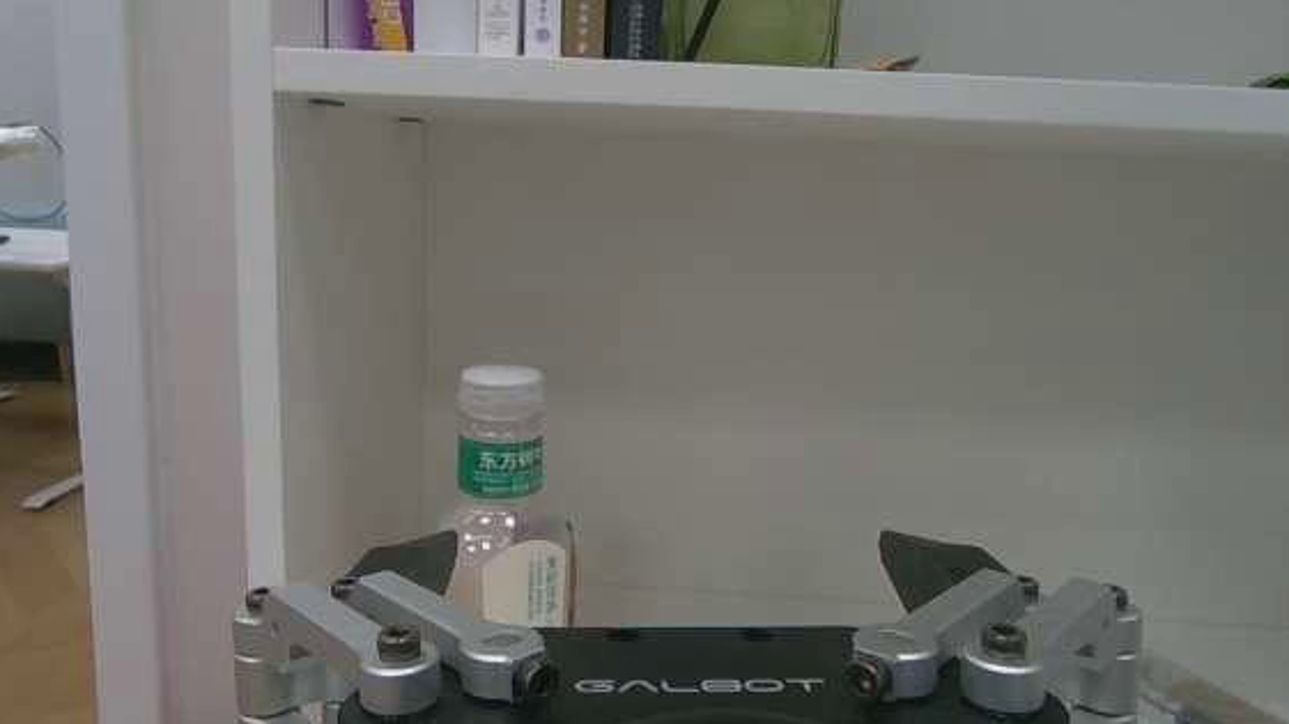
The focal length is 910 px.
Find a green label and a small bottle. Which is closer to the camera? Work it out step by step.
Green label: pixel (499, 472), depth ≈ 42.1 cm
Small bottle: pixel (775, 12), depth ≈ 46.9 cm
Depths: 42.1 < 46.9
Closer to the camera: green label
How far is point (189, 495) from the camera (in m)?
0.681
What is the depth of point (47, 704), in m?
1.712
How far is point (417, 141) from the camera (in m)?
0.592
